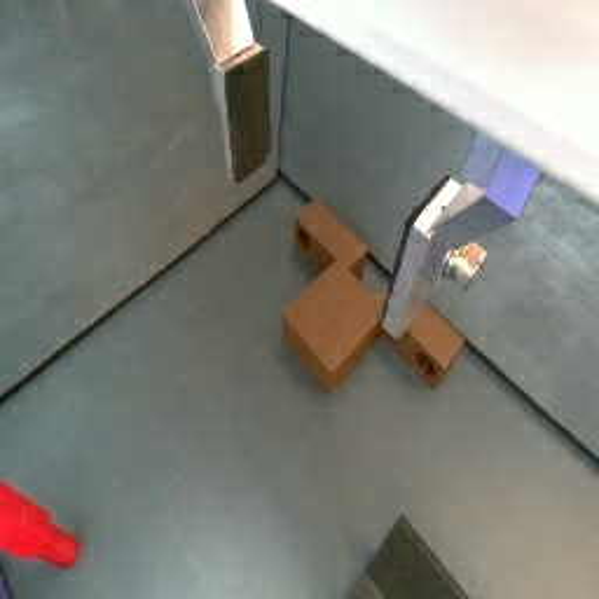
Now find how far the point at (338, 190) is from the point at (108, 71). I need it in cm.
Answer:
My estimate is 23.8cm.
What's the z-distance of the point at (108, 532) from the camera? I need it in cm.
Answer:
Estimated at 26.3cm.
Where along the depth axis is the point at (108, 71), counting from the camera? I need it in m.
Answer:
The camera is 0.330m from the point at (108, 71).
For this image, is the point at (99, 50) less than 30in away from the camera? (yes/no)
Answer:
Yes
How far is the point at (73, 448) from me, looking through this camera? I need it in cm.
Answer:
The point at (73, 448) sits about 29.1cm away.
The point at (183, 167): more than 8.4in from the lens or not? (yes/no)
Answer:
Yes
